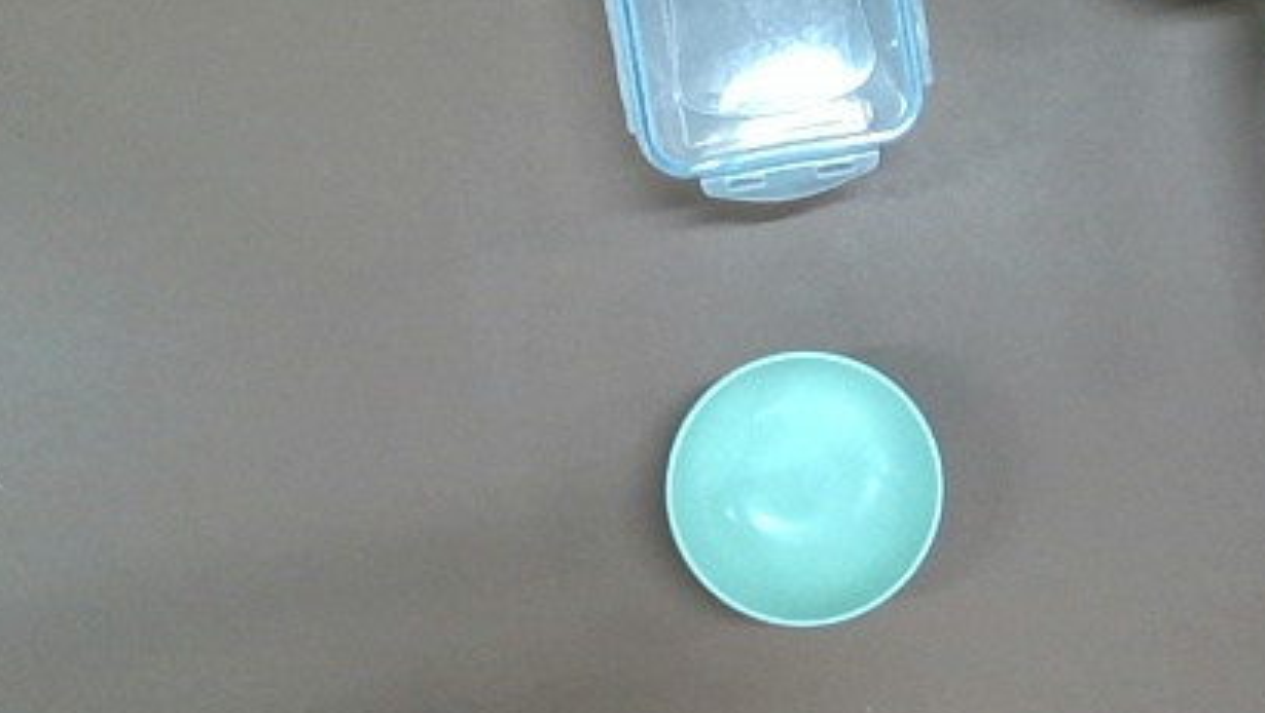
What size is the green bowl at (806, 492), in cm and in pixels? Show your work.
Physical span ≈ 13.8 cm
Edges: (667, 489), (942, 489)
Span in the image = 942 - 667 = 275 px
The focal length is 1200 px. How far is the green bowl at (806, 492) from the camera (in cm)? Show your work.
Depth = focal length × physical span / span in the image = 1200 × 13.8 / 275 = 60.2 cm
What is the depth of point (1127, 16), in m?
0.599
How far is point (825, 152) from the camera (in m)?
0.543
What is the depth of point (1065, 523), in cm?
63.2
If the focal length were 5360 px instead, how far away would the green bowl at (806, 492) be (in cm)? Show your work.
Depth = focal length × physical span / span in the image = 5360 × 13.8 / 275 = 269.0 cm
